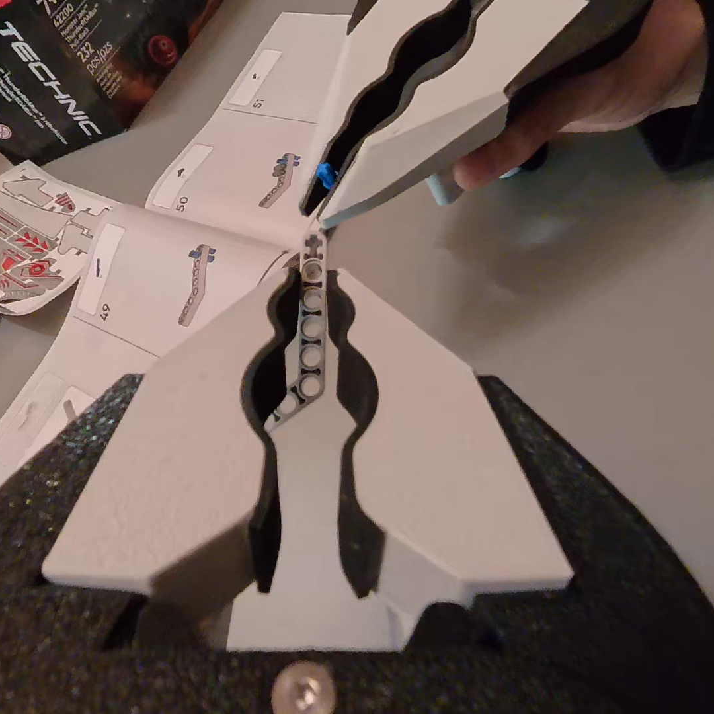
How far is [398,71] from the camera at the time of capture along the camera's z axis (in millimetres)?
172

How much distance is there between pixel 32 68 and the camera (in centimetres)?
31.3

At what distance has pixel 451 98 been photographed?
15.7 cm

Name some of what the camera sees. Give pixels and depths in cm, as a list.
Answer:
- open instruction booklet [196,248]: 27.6 cm
- light grey angled lego beam [309,330]: 14.1 cm
- grey table [601,317]: 24.2 cm
- blue pin [324,172]: 15.6 cm

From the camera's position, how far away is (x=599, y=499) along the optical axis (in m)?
0.079

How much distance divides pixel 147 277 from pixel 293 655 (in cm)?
26.3

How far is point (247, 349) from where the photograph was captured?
102 millimetres

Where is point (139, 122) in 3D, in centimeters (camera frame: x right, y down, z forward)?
(-16.2, -17.2, 36.9)

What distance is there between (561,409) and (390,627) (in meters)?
0.110

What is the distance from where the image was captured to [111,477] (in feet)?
0.245

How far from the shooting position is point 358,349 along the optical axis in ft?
0.341

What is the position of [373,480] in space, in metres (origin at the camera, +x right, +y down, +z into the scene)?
(0.002, 0.018, 0.078)

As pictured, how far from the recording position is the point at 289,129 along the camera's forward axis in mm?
329
